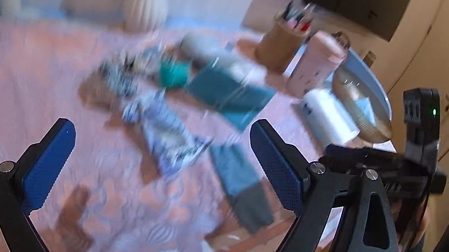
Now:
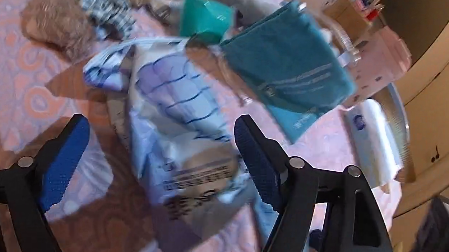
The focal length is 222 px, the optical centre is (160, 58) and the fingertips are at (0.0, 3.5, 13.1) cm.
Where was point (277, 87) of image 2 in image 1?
[224, 101]
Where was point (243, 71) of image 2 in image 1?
[202, 97]
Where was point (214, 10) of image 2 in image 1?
[176, 71]
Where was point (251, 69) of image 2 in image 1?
[206, 95]
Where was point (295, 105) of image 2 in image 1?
[240, 108]
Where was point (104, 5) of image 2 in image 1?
[121, 85]
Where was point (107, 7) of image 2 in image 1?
[122, 86]
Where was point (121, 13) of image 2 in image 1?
[130, 85]
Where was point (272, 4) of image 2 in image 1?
[214, 53]
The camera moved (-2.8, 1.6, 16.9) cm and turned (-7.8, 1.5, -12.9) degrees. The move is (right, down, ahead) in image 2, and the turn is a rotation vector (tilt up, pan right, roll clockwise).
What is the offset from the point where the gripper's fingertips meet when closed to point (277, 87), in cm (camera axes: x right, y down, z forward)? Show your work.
In image 1: (224, 101)
Lens distortion: too large to triangulate
Estimated depth ≈ 18.1 cm
Right of the camera ≈ 10.7 cm
Down from the camera ≈ 2.6 cm
Offset = (right, down, depth) − fingertips = (10.7, 2.6, 18.1) − (0.0, 3.5, 13.1) = (10.7, -0.9, 5.0) cm
Would the fingertips close on that exact spot? no
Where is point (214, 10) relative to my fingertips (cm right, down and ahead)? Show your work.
In image 1: (176, 71)
Lens distortion: too large to triangulate
Estimated depth ≈ 18.6 cm
Right of the camera ≈ 4.7 cm
Down from the camera ≈ -4.2 cm
Offset = (right, down, depth) − fingertips = (4.7, -4.2, 18.6) − (0.0, 3.5, 13.1) = (4.7, -7.7, 5.5) cm
Would the fingertips close on that exact spot? no
